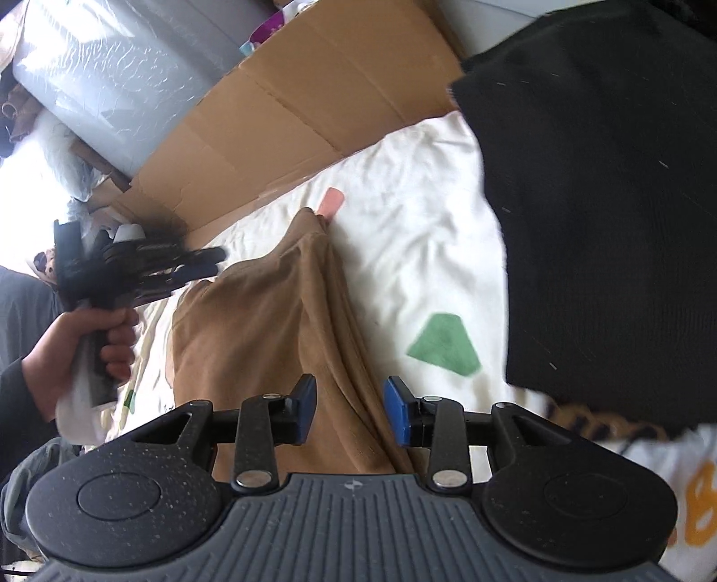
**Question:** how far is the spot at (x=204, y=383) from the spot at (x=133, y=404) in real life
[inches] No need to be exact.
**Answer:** Best guess: 12 in.

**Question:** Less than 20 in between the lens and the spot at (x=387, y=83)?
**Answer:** Yes

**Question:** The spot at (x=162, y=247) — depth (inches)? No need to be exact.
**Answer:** It's about 11 in away.

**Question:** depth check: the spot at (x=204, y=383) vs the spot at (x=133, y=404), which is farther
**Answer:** The spot at (x=133, y=404) is farther.

